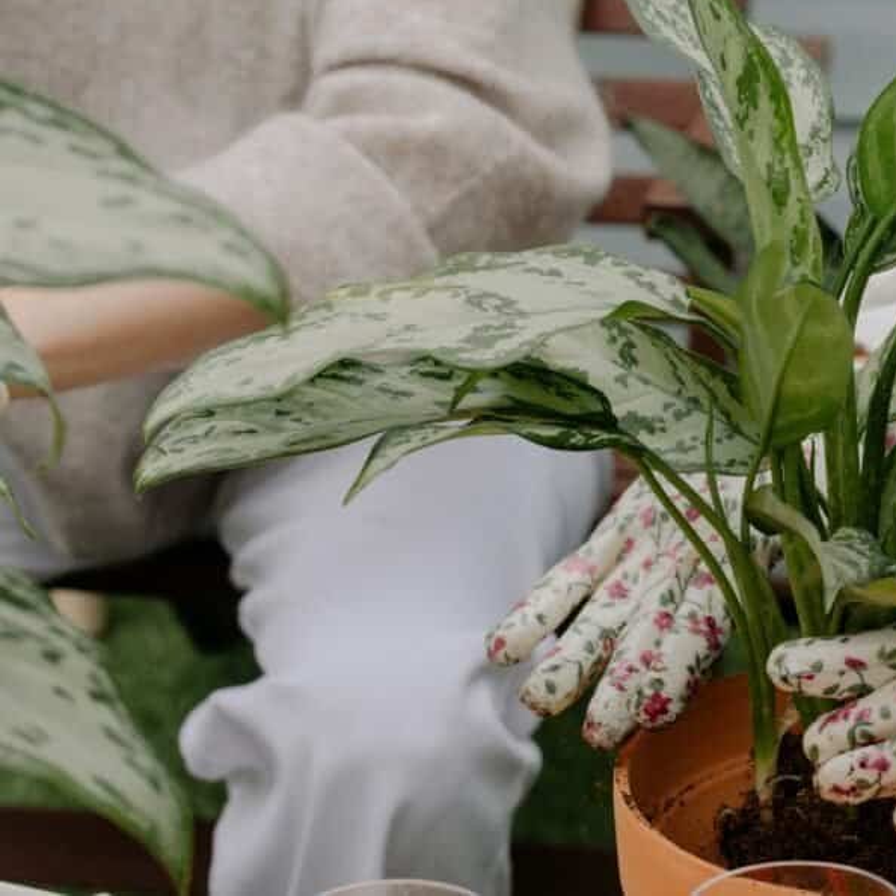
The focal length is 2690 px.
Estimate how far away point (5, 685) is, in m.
0.654
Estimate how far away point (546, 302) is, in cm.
80.3
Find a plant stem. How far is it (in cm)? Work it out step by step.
Pixel: (741, 622)
Edge pixels: (662, 463), (771, 791)
Size in the image = sqrt((771 - 662)^2 + (791 - 463)^2) = 346 px
Actual size ≈ 11.7 cm
Distance from the camera = focal length * actual size / size in the image = 2690 * 11.7 / 346 = 91.0 cm
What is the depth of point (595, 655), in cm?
99.3
